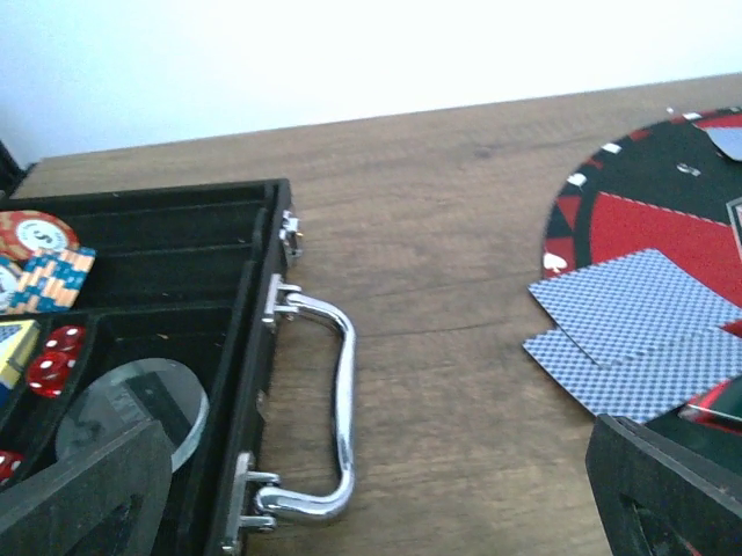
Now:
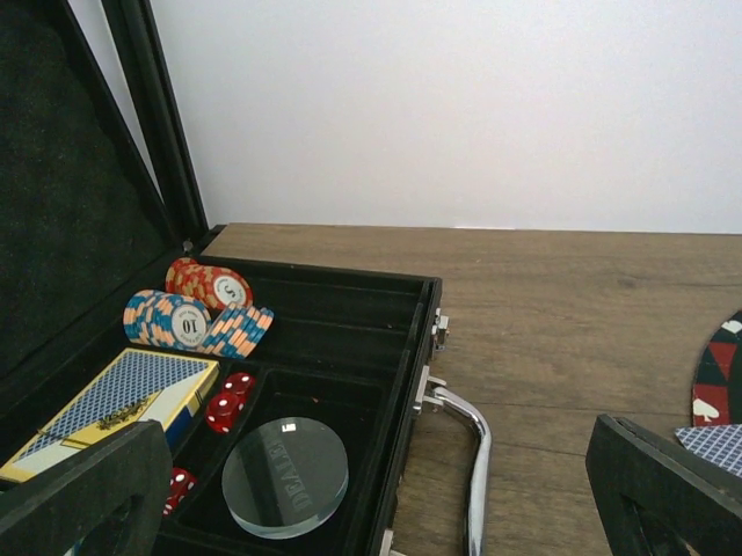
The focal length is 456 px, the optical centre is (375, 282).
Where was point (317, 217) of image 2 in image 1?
[150, 135]
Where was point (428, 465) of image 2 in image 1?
[295, 375]
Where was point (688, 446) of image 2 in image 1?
[540, 299]
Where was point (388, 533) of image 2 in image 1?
[244, 456]
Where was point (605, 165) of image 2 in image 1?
[450, 32]
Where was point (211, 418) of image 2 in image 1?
[36, 385]
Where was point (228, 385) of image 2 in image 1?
[52, 343]
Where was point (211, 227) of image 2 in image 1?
[24, 168]
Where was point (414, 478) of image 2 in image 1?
[281, 392]
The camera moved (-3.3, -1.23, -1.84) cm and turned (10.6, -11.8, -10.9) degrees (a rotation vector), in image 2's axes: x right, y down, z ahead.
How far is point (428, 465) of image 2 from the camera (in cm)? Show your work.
In image 1: (295, 375)
Lens distortion: small
Without the rotation = (295, 375) rotated by (-10.6, 11.8, 10.9) degrees = (363, 456)
Disparity in x = 363 - 428 = -65 px
Pixels from centre = 363 - 375 = -12 px
Depth = (focal length × move right - pixels from centre × move ahead) / disparity = (456 × (-3.3) - (-12) × (-1.84)) / (-65) = (-1504.8 - 22.08) / (-65) = -1526.88 / (-65) = 23.5 cm
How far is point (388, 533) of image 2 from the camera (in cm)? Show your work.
In image 1: (244, 456)
Lens distortion: small
Without the rotation = (244, 456) rotated by (-10.6, 11.8, 10.9) degrees = (295, 529)
Disparity in x = 295 - 388 = -93 px
Pixels from centre = 295 - 375 = -80 px
Depth = (focal length × move right - pixels from centre × move ahead) / disparity = (456 × (-3.3) - (-80) × (-1.84)) / (-93) = (-1504.8 - 147.2) / (-93) = -1652 / (-93) = 17.8 cm
